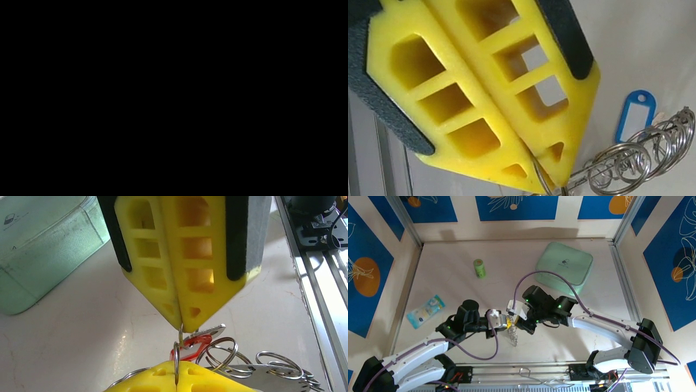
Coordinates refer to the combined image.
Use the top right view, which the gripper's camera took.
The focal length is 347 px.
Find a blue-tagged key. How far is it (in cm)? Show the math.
Position in the image: (635, 114)
Endpoints: (621, 113), (651, 122)
Apparent size = sqrt((651 - 621)^2 + (122 - 113)^2) = 31 px
Real size ≈ 2.2 cm
Depth = focal length * real size / apparent size = 347 * 2.2 / 31 = 24.6 cm
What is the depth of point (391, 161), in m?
0.271
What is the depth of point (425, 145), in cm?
8.5
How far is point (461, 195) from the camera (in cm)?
25.7
